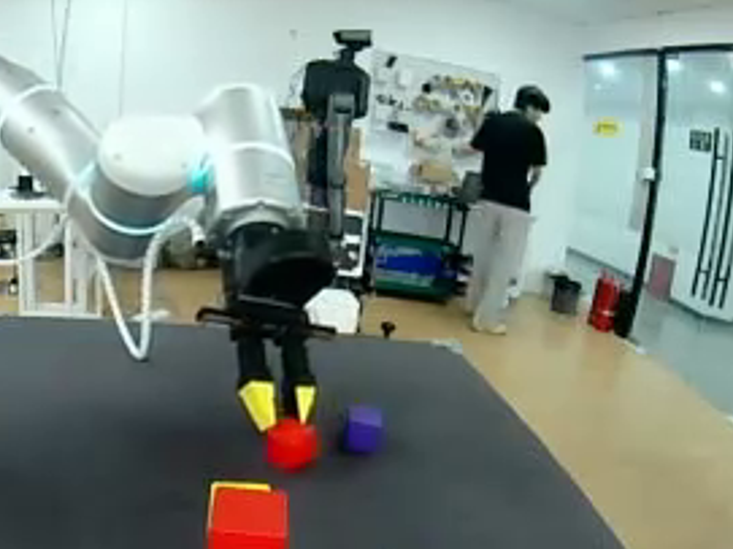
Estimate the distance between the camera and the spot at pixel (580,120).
Approx. 5.05 m.
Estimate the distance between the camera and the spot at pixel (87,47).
Approx. 3.91 m.
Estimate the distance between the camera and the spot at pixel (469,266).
Approx. 4.73 m.
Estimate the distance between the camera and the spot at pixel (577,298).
Approx. 4.73 m.
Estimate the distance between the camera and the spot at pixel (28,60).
Approx. 3.79 m.
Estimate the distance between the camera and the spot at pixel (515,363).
Approx. 3.22 m.
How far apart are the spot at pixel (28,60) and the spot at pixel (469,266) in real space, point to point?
Approx. 3.92 m.
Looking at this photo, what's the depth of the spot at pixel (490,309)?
Approx. 3.74 m.
